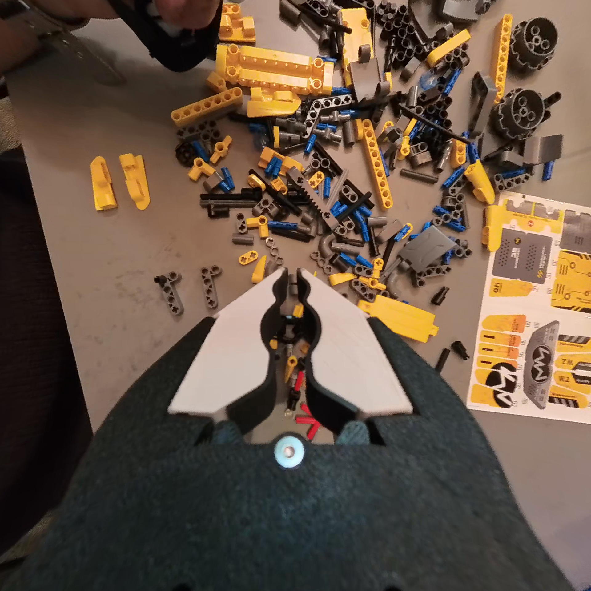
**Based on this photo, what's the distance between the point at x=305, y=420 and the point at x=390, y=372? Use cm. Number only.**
14.8

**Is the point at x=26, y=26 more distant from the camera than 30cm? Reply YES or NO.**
NO.

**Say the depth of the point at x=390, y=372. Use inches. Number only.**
2.9

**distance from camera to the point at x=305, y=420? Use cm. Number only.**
19.9

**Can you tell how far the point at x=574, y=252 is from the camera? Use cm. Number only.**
22.1

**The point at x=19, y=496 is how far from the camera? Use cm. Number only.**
21.7

